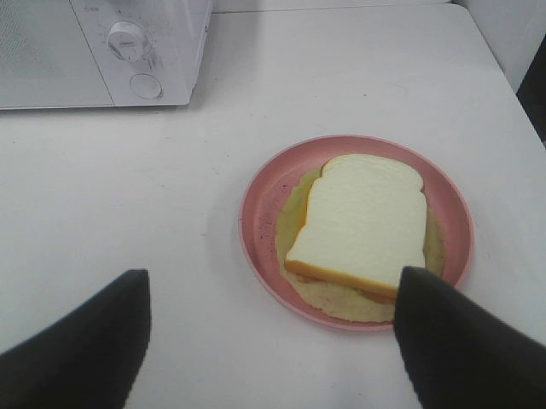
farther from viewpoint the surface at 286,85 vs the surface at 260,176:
the surface at 286,85
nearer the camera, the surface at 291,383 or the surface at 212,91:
the surface at 291,383
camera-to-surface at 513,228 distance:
408 millimeters
